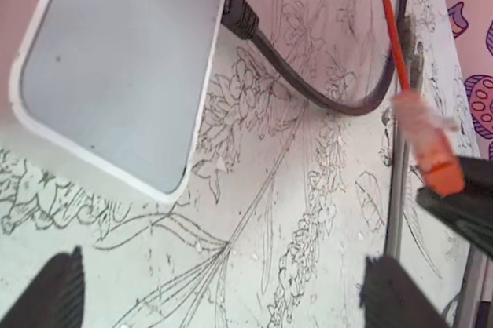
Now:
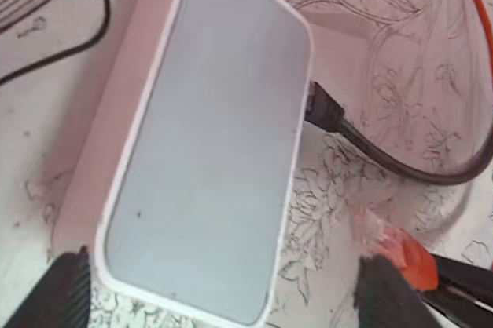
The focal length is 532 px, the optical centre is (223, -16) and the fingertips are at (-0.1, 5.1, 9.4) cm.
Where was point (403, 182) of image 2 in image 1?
[308, 105]
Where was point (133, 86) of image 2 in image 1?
out of view
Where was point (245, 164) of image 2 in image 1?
[166, 45]
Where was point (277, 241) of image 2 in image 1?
[192, 136]
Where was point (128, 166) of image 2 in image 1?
[48, 8]
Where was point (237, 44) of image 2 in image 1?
out of view
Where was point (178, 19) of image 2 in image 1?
out of view
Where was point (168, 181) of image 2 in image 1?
[90, 38]
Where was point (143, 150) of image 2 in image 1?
out of view
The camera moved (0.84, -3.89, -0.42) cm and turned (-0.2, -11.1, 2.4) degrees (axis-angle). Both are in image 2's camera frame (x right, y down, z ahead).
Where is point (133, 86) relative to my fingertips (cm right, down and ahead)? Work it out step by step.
Match in image 1: out of view, so can't triangulate
Depth by eye ~ 15.4 cm
Right of the camera ~ -2.6 cm
Down from the camera ~ 2.7 cm
Offset = (right, down, depth) - fingertips = (-2.6, 2.7, 15.4) - (-0.1, 5.1, 9.4) = (-2.5, -2.4, 6.0) cm
Is that point where the fingertips would close? no
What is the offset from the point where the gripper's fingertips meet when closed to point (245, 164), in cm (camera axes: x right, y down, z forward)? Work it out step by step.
Match in image 1: (166, 45)
Lens distortion: small
Without the rotation = (166, 45) rotated by (0.2, 11.1, -2.4) degrees = (272, 43)
Parallax in y = 43 - 164 = -121 px
Pixels from centre = 43 - (-16) = 59 px
Depth = (focal length * move down - pixels from centre * move ahead) / parallax = (532 * (-3.89) - 59 * (-0.42)) / (-121) = (-2069.48 - (-24.78)) / (-121) = -2044.7 / (-121) = 16.9 cm
Right of the camera ~ 0.7 cm
Down from the camera ~ 5.4 cm
Offset = (right, down, depth) - fingertips = (0.7, 5.4, 16.9) - (-0.1, 5.1, 9.4) = (0.8, 0.3, 7.5) cm
Is that point where the fingertips would close? no
